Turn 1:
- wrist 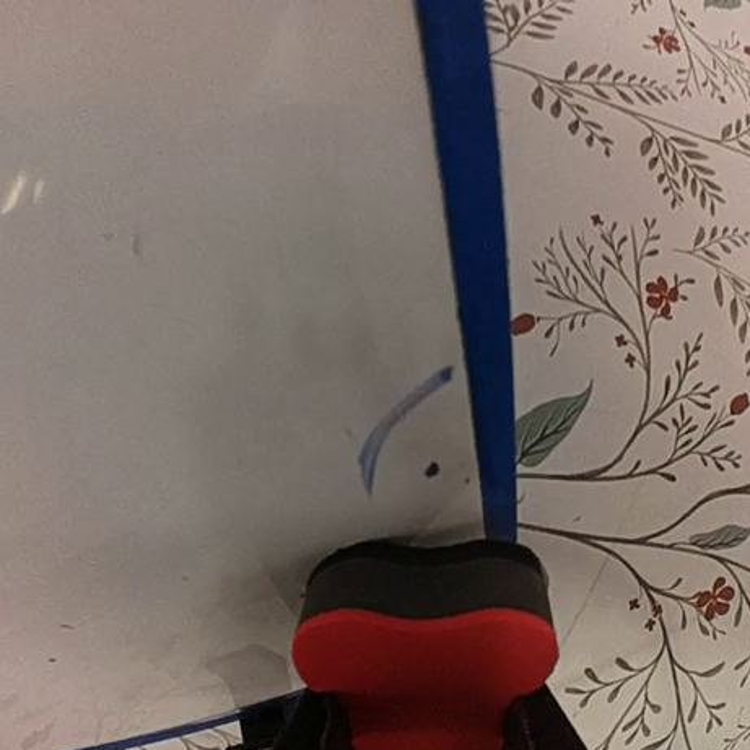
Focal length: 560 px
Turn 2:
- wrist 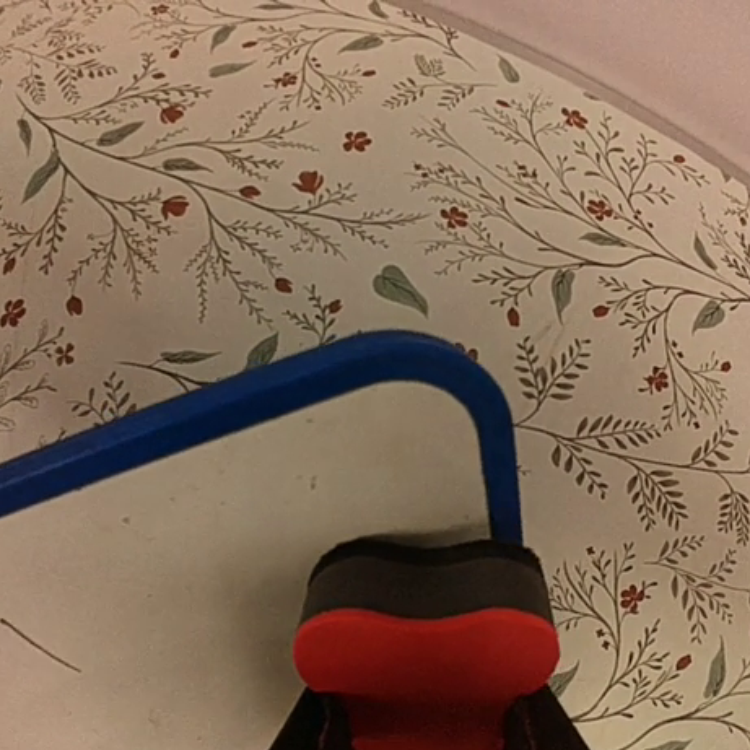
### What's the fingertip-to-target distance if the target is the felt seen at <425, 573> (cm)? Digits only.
3.0

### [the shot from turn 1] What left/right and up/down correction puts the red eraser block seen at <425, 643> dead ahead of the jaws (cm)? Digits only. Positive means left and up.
(0.1, 2.7)

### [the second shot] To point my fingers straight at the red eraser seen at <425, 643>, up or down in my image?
up

